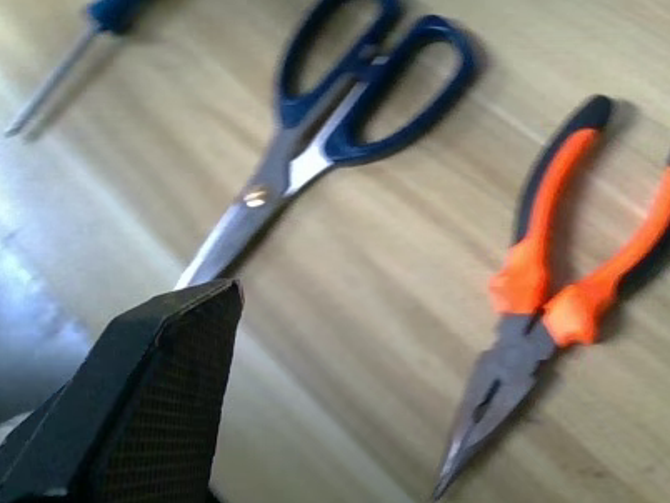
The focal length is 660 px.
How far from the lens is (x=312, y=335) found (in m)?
0.27

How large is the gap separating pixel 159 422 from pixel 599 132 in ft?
0.73

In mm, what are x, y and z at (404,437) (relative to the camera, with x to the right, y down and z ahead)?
(26, 70, 246)

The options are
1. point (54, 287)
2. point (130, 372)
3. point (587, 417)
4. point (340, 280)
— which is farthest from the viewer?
point (54, 287)

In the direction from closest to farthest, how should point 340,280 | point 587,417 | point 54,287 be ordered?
point 587,417
point 340,280
point 54,287

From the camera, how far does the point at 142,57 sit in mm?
331

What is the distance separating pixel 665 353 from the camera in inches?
8.74

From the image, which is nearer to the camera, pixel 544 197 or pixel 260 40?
pixel 544 197

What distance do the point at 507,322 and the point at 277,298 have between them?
95mm

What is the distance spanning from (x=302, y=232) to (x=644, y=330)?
141mm

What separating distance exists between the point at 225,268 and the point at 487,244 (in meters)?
0.11

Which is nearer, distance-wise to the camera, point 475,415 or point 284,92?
point 475,415

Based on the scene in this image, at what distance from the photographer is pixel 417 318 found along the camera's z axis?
255 millimetres

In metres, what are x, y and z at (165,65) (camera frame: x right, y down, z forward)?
(-0.082, -0.090, 0.325)

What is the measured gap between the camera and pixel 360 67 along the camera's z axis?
0.29m

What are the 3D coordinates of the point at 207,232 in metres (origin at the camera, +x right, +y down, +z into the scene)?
(-0.056, -0.008, 0.295)

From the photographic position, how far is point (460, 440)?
9.24 inches

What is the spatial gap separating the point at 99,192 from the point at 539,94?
20.6cm

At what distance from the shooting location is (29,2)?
0.36 meters

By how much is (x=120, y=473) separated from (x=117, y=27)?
31.7cm

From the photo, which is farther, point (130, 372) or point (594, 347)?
point (594, 347)

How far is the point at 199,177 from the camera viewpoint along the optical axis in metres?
0.30

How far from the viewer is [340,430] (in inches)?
10.07
